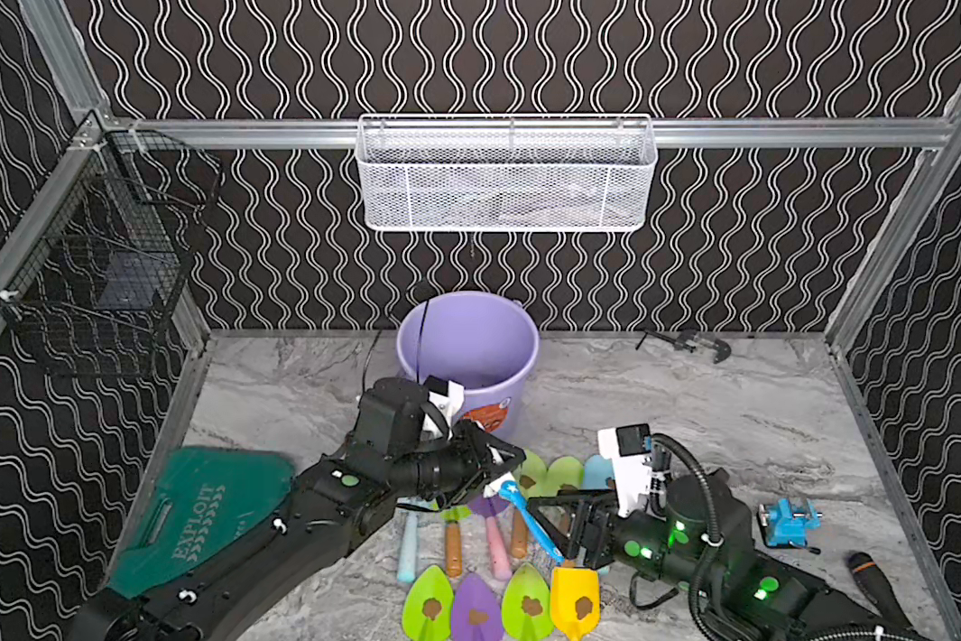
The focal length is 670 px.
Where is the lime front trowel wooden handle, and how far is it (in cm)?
(429, 607), 90.5 cm
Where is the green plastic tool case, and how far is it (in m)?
(201, 486), 0.969 m
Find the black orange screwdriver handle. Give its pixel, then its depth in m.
(866, 579), 0.909 m
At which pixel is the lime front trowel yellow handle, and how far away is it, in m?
(526, 604), 0.907 m
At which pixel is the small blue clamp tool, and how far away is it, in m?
(790, 519), 0.928 m
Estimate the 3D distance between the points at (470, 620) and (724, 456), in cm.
48.3
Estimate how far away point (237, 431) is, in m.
1.09
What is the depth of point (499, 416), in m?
1.00
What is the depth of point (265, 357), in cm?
120.1
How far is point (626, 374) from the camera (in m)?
1.17
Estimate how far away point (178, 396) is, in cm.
120.9
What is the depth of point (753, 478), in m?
1.04
